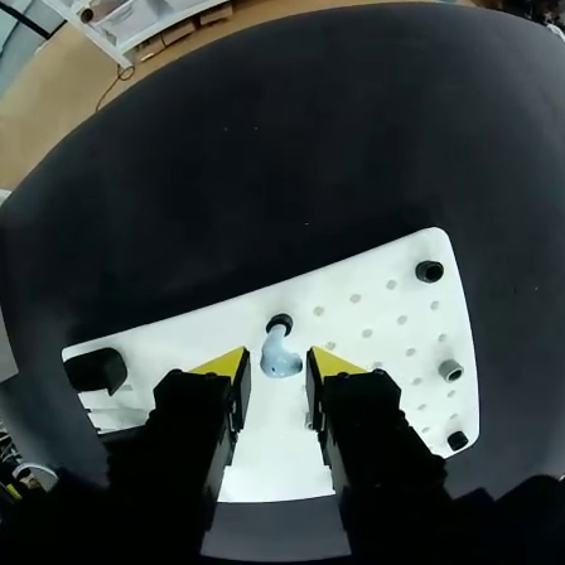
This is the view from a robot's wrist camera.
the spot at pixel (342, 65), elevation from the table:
0.0 cm
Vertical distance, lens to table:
14.1 cm
